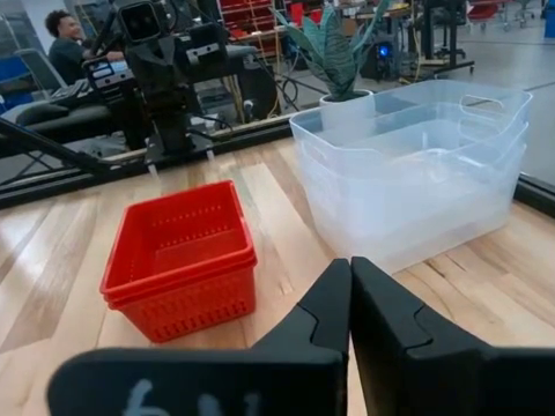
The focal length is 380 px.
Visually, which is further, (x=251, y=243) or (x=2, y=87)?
(x=2, y=87)

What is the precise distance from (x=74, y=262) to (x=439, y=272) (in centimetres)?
41.9

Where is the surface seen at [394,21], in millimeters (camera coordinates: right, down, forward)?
(1449, -2300, 4510)

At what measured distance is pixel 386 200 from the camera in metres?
0.30

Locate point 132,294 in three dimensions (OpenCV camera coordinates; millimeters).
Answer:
(-102, 62, 277)

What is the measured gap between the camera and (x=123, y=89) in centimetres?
54.1

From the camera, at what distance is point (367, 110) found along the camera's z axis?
1.311 ft

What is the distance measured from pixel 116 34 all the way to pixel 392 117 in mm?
409

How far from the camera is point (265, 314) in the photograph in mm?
324

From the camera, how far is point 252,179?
0.60 meters

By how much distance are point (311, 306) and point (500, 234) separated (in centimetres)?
35.1

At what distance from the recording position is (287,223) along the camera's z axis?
456 millimetres

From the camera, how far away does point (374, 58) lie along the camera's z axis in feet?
15.82

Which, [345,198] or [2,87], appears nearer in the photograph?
[345,198]

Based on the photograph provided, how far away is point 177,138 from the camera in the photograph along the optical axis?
0.72 m

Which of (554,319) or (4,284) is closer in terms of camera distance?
(554,319)

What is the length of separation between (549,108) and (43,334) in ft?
12.88

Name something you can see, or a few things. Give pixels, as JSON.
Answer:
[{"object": "clear baskets", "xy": [417, 168]}, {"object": "person", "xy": [60, 42]}]
